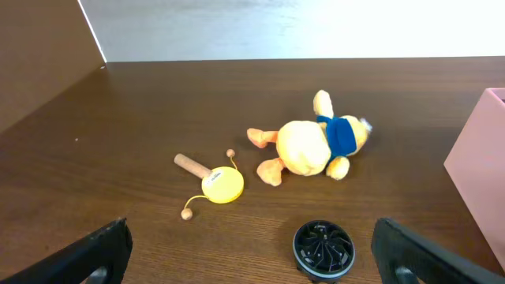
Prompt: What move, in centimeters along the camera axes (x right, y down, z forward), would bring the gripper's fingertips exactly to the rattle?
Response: (-3.5, 0.9, 21.3)

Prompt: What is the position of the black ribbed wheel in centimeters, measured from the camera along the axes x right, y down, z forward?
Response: (6.0, 8.8, 21.8)

